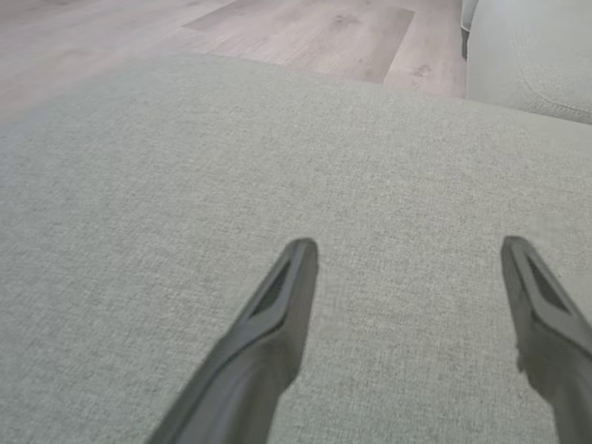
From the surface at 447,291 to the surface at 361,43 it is 1696 millimeters.
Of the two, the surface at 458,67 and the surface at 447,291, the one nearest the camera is the surface at 447,291.
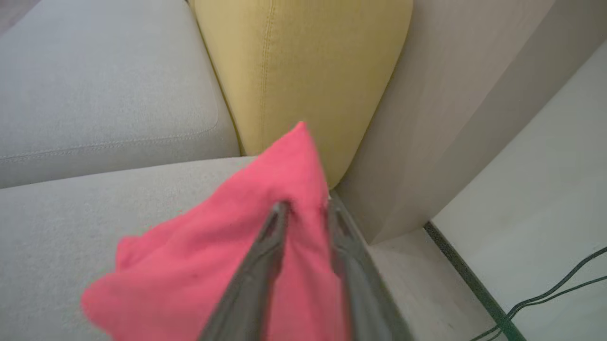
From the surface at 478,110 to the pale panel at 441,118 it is 63 millimeters.
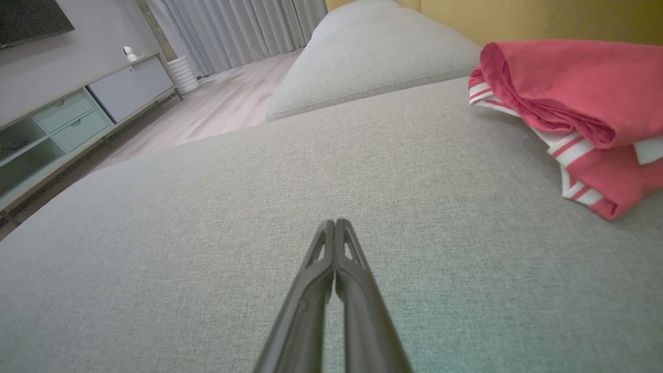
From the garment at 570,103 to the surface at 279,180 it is 242 millimeters.
